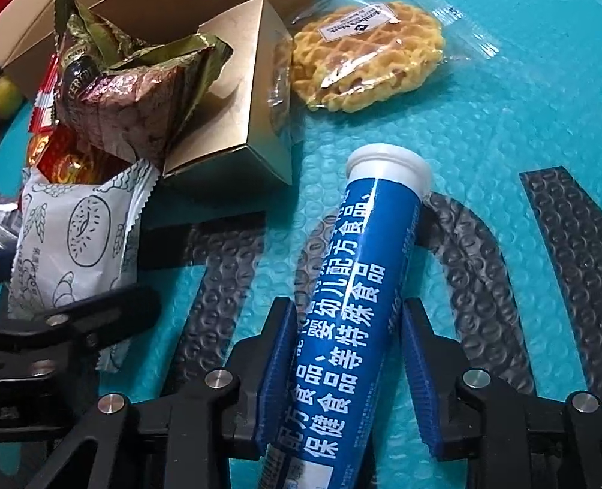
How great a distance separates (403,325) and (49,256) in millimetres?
139

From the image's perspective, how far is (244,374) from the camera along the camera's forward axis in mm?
84

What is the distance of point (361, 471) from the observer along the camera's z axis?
0.350 ft

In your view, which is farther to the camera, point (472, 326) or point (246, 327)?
point (246, 327)

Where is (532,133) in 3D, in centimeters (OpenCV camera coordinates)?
(10.7, -5.0, 14.2)

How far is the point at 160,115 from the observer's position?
0.134 meters

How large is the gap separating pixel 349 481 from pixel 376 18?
0.678 ft

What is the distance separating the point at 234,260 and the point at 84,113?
0.301 feet

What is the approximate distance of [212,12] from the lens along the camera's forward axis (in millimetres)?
195

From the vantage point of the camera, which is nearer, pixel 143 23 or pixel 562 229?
pixel 562 229

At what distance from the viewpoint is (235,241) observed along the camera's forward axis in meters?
0.160

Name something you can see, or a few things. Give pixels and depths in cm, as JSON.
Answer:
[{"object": "wrapped waffle", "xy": [368, 53], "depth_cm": 16.2}, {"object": "gold box", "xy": [230, 88], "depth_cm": 14.2}, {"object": "blue tube", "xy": [337, 340], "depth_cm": 10.0}, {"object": "teal desk mat", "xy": [565, 88], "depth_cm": 14.6}]

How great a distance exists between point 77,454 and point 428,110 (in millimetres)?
188

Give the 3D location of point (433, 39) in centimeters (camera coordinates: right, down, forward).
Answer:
(6.6, -10.5, 15.9)

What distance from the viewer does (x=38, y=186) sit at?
0.475ft

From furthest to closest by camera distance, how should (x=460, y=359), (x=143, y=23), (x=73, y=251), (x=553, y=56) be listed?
(x=143, y=23), (x=553, y=56), (x=73, y=251), (x=460, y=359)

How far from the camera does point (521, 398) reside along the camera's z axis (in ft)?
0.212

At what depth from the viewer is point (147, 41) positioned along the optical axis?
0.657ft
